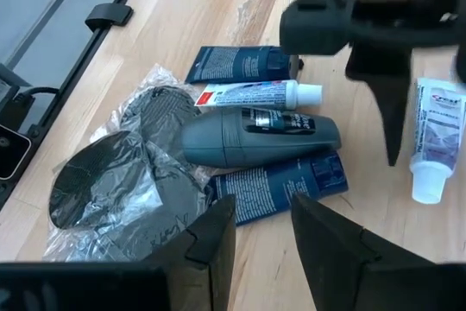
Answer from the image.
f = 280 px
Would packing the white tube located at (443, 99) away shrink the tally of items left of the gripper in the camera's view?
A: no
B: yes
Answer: A: no
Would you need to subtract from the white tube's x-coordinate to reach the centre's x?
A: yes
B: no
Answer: A: yes
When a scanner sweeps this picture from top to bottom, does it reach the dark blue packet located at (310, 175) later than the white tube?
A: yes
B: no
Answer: A: yes
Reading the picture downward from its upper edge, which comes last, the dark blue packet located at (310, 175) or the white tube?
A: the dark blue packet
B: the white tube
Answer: A: the dark blue packet
